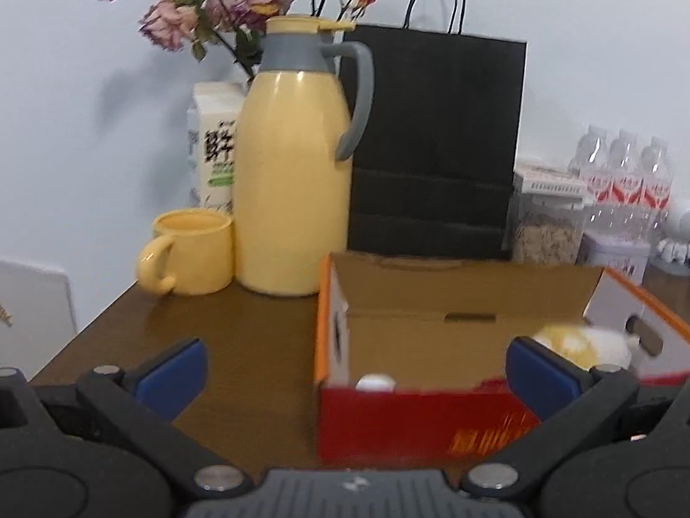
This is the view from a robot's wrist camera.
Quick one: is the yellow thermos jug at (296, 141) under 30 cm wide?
Yes.

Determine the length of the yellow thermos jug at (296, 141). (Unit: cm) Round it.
31 cm.

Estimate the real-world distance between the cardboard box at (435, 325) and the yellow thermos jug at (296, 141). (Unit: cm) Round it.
25 cm.

